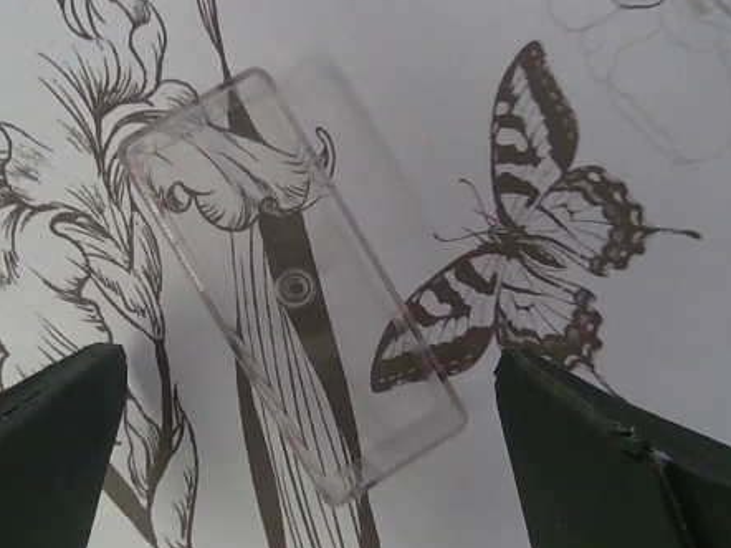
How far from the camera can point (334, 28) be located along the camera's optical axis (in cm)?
16.4

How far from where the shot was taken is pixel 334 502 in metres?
0.160

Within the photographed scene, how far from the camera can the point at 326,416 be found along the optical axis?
161mm

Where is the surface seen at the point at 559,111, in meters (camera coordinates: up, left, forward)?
(0.042, -0.050, 0.173)

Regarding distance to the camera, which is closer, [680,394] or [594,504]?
[594,504]

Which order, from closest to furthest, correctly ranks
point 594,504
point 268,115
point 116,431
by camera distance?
point 594,504 → point 116,431 → point 268,115

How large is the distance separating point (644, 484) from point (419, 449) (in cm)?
8.2

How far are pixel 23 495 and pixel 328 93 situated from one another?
11.3cm

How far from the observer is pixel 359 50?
0.165m

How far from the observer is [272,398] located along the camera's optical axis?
159mm

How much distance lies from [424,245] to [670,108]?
7.7 cm

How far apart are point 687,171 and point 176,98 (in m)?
0.134

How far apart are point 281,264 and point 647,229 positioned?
0.096 metres

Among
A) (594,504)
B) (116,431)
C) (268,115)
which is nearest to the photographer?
(594,504)

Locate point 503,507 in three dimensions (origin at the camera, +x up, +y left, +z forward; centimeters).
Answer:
(-5.9, -3.5, 16.6)

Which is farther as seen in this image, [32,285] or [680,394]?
[680,394]

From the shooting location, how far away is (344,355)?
0.162m

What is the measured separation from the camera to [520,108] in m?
0.171

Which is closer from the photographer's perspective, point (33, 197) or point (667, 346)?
point (33, 197)

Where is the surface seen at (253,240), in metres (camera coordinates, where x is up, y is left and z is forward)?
(0.008, 0.028, 0.160)

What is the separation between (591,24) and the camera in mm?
175

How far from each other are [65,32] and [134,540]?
0.411 ft

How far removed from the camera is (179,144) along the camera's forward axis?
15.7 centimetres
